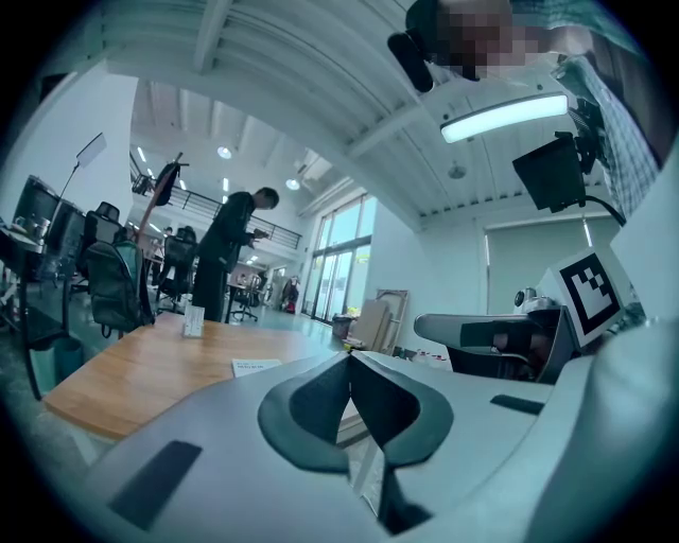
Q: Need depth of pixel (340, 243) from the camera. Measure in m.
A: approx. 5.24 m
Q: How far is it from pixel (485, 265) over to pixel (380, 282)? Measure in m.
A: approx. 2.00 m
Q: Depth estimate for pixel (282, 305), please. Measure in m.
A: approx. 5.62 m
